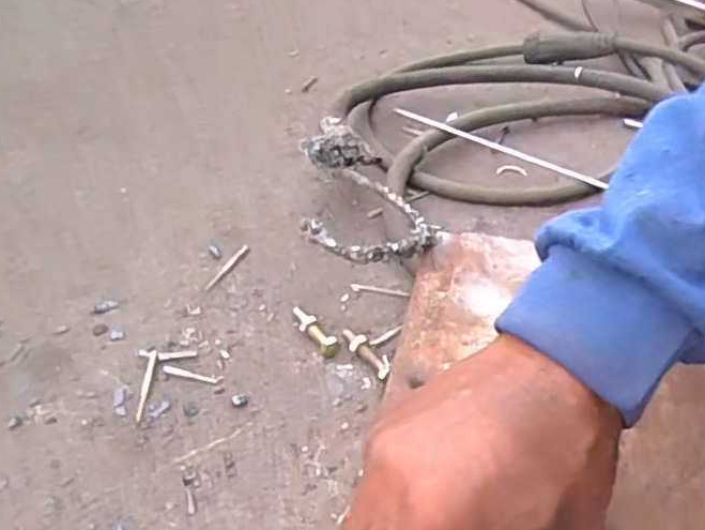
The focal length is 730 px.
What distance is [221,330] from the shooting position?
472 millimetres

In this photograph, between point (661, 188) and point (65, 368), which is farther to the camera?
point (65, 368)

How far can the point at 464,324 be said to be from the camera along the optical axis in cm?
41.7

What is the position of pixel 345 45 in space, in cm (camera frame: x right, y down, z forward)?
(-0.8, -23.5, 77.3)

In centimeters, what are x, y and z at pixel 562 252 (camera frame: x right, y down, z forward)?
(7.8, -0.5, 26.9)

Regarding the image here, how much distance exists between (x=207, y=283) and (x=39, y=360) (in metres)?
0.113

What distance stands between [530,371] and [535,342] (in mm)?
11

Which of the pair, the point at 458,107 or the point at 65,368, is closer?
the point at 65,368

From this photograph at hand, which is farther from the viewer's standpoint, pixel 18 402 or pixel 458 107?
pixel 458 107

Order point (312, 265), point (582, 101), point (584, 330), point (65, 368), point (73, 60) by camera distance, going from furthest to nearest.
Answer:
point (73, 60) → point (582, 101) → point (312, 265) → point (65, 368) → point (584, 330)

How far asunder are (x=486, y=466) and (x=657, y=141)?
136 mm

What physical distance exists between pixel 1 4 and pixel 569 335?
844mm

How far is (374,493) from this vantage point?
0.237m

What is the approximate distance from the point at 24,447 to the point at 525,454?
294 millimetres

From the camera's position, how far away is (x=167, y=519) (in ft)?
1.236

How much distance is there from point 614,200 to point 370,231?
0.966ft

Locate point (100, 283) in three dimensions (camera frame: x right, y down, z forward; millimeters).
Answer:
(-171, 12, 504)

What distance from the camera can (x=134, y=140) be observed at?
641 millimetres

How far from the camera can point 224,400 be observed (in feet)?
1.411

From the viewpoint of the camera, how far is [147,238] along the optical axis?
53.8 cm

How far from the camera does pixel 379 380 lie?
1.430ft

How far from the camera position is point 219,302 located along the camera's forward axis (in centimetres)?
49.1

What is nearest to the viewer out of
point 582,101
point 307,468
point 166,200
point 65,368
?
point 307,468
